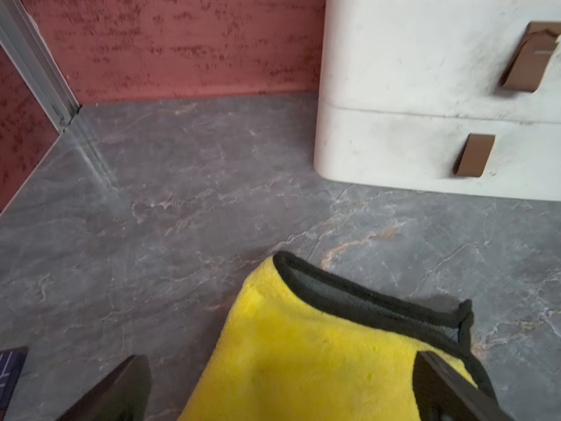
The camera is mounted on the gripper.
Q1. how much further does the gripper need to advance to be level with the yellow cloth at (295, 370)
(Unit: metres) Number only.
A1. 0.040

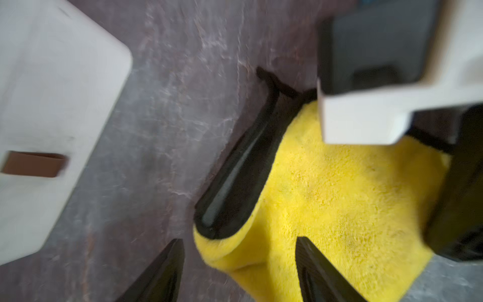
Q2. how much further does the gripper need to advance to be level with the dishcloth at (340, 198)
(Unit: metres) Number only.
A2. 0.036

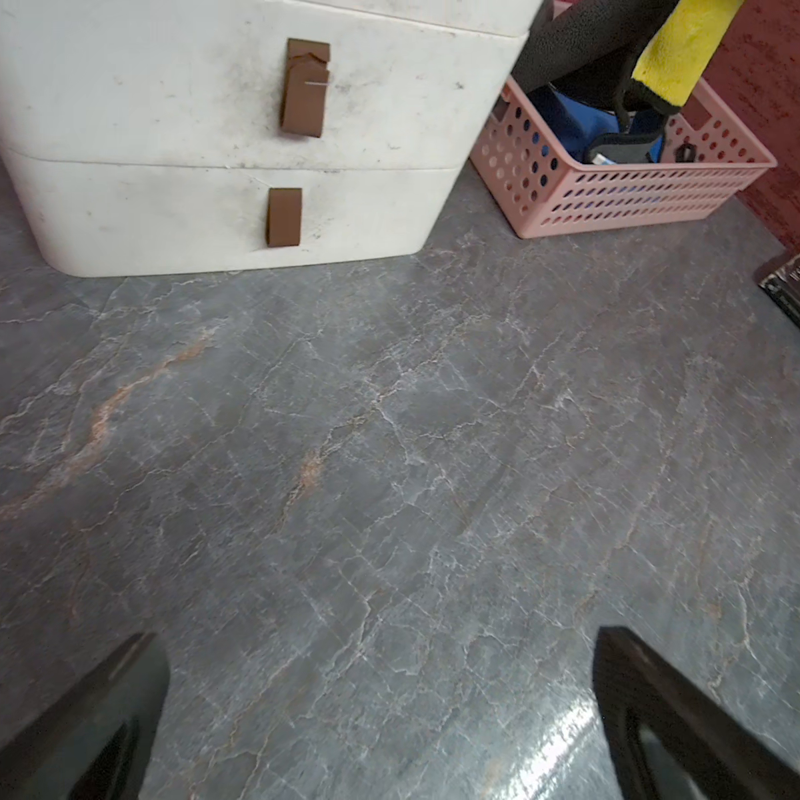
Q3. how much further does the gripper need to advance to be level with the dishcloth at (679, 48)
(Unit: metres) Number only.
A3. 0.347

